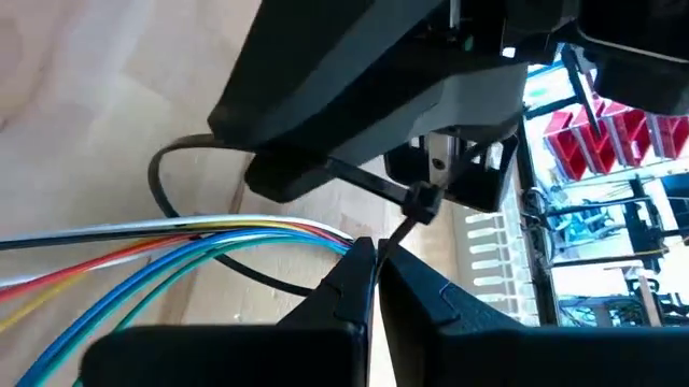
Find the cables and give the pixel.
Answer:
(163, 242)

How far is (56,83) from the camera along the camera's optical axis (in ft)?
0.387

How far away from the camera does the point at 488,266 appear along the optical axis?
0.980 ft

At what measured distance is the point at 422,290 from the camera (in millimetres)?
71

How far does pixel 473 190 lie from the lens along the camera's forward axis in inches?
5.93

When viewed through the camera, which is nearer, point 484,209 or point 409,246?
point 484,209

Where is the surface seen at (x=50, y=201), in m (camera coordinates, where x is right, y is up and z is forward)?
(-0.093, -0.002, 0.109)

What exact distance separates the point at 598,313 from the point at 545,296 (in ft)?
10.015

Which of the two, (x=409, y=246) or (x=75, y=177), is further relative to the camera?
(x=409, y=246)

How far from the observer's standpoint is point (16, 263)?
100 millimetres

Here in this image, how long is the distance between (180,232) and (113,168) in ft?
0.107

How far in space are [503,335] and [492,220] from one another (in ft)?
0.947

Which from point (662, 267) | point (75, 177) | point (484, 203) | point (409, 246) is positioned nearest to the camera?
point (75, 177)

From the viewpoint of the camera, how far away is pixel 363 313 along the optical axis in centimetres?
6.1

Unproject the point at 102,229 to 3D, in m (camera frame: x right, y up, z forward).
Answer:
(-0.082, -0.012, 0.117)

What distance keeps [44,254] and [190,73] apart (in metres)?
0.093

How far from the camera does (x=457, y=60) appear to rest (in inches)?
3.51

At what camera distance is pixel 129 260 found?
122 millimetres
